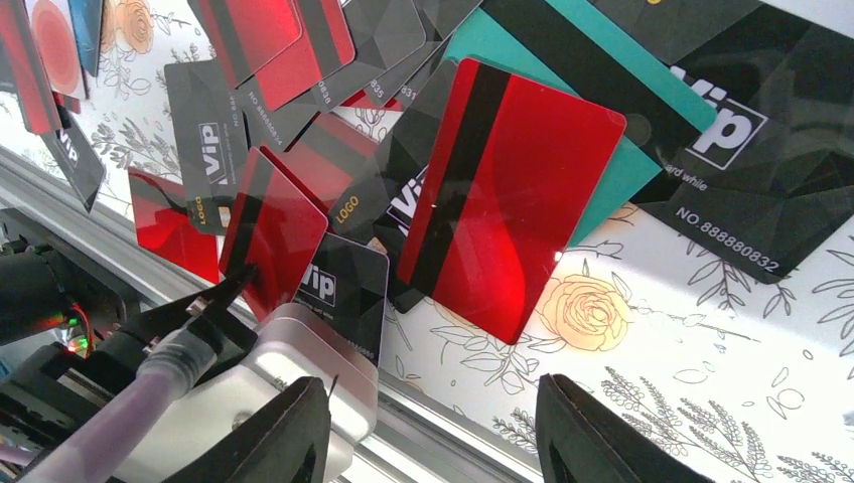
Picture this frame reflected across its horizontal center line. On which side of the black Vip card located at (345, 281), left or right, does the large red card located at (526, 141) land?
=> right
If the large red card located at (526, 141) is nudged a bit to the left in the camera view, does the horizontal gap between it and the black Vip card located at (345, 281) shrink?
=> yes
